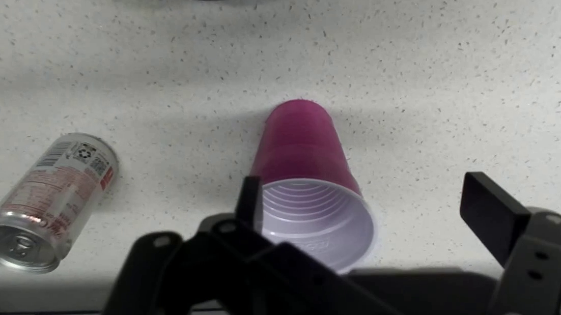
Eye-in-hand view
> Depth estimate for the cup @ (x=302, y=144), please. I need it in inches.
About 9.3 inches.
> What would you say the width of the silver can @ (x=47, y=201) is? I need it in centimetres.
About 5.6 centimetres.
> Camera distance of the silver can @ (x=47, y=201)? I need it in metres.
About 0.261 metres.
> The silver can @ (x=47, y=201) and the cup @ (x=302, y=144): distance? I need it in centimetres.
About 18.5 centimetres.
